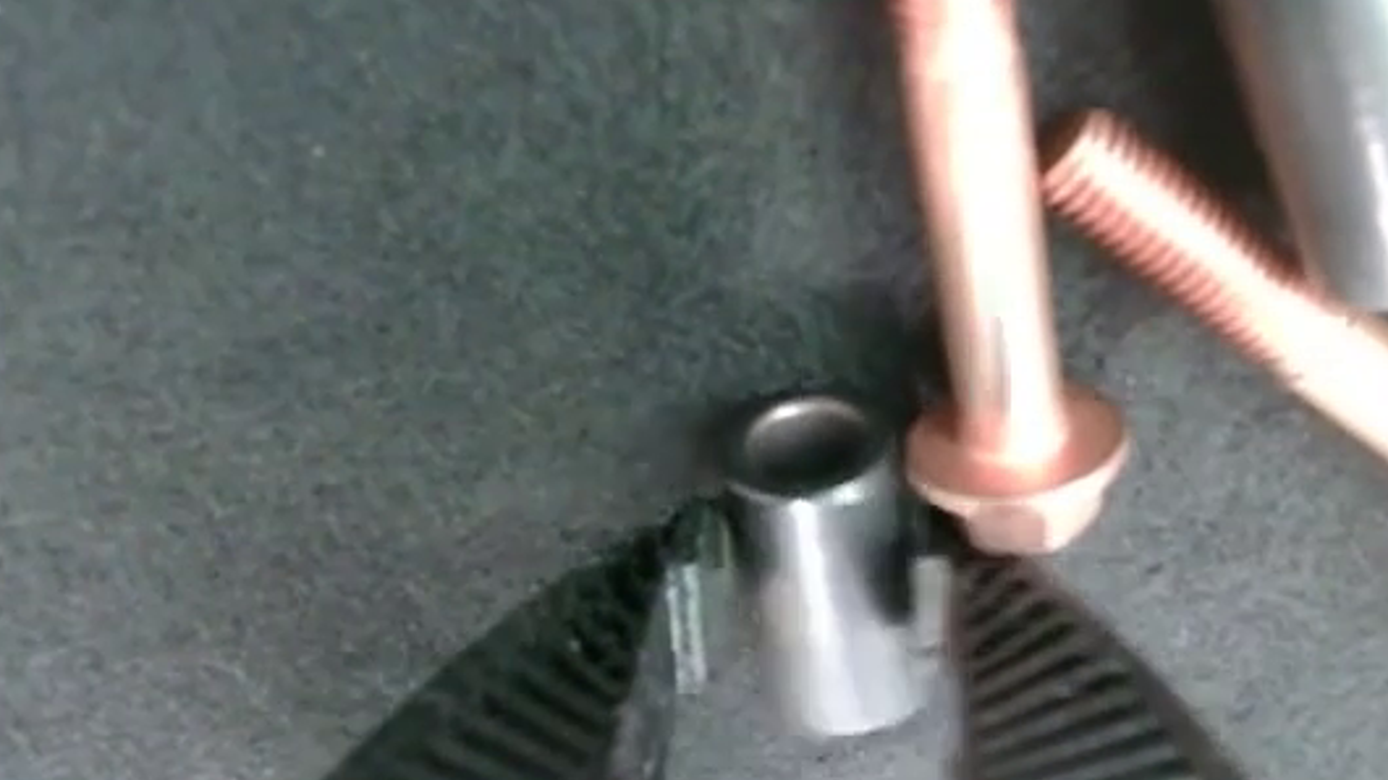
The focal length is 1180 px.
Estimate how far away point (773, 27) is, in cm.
10.2
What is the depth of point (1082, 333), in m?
0.118
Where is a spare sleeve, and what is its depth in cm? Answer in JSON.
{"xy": [1352, 61], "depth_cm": 8.4}
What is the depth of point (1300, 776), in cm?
15.6
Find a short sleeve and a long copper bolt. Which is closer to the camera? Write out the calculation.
Short sleeve: at (826, 571), depth ≈ 11.7 cm
Long copper bolt: at (965, 124), depth ≈ 9.6 cm
Depths: 9.6 < 11.7
Closer: long copper bolt
